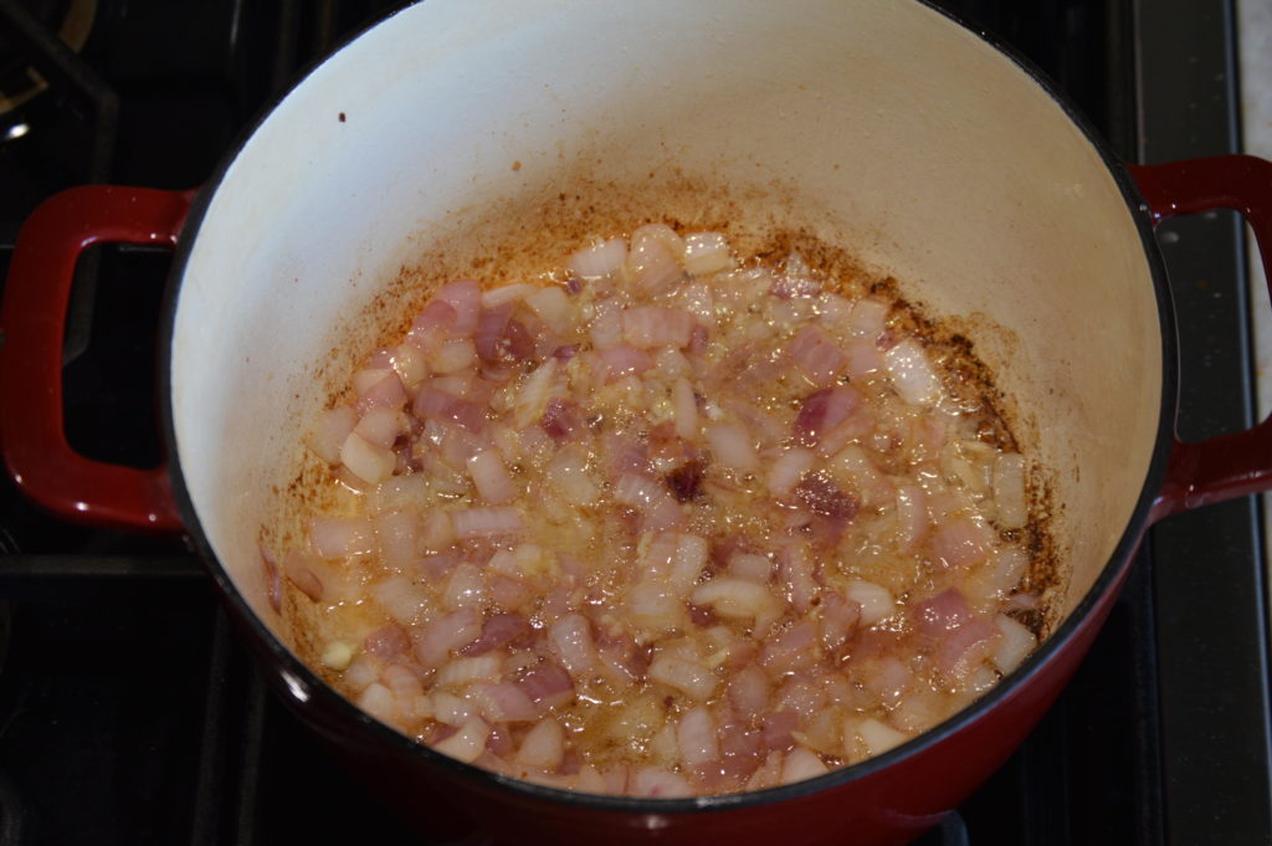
Quick check: width of the diced onion @ x=738, y=599 in mm?
14mm
What's the range from the camera to the diced onion @ x=738, y=599?
A: 406mm B: 3514mm C: 1712mm D: 834mm
A
